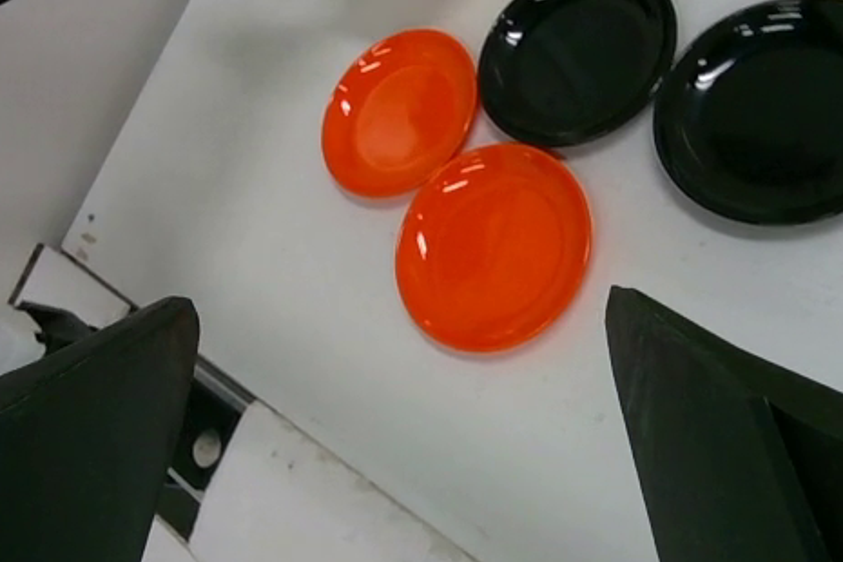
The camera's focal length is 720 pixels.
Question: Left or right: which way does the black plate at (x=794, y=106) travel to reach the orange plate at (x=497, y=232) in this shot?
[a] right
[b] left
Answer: b

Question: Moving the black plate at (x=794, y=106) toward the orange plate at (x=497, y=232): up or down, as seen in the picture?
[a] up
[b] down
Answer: b

